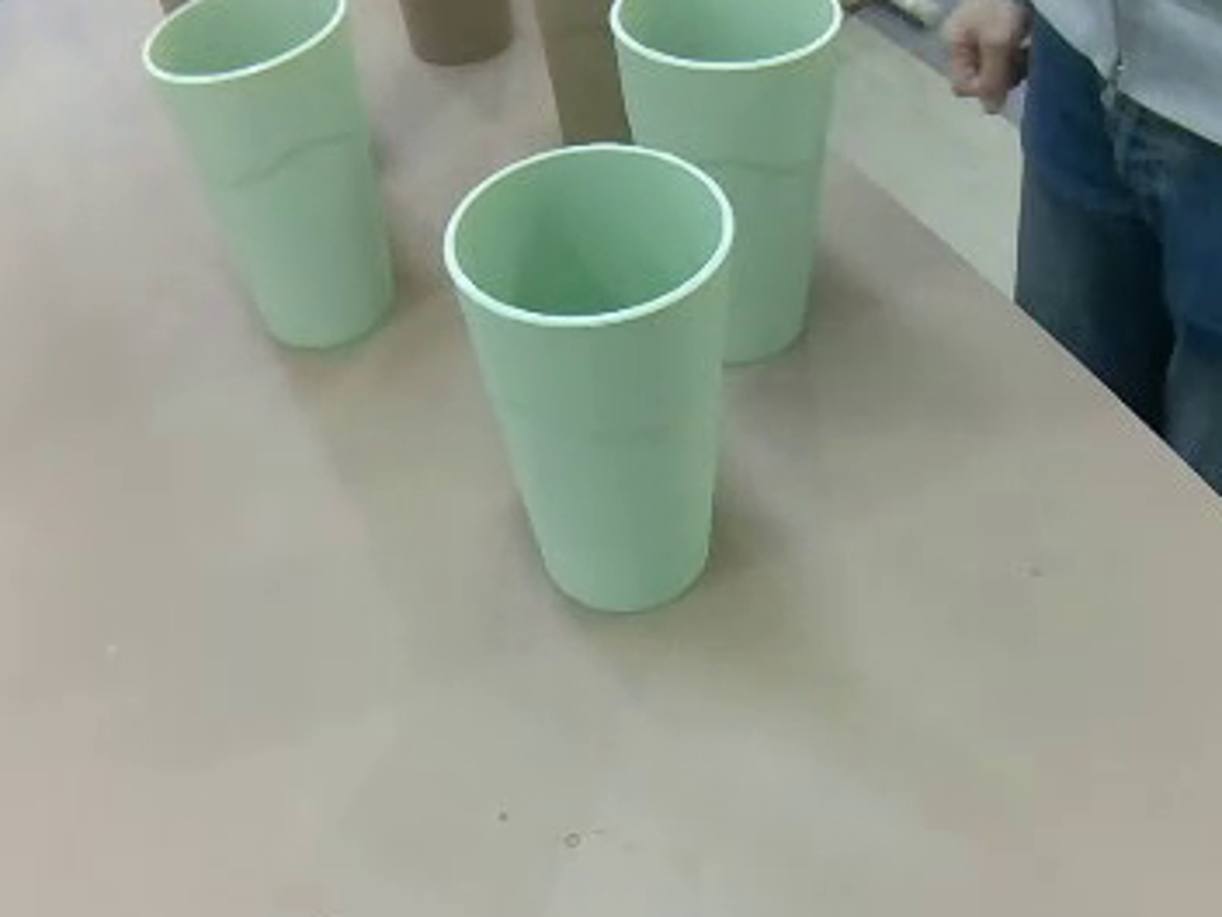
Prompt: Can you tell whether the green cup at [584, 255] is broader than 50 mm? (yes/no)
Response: yes

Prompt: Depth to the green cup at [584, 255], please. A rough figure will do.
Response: 42 cm

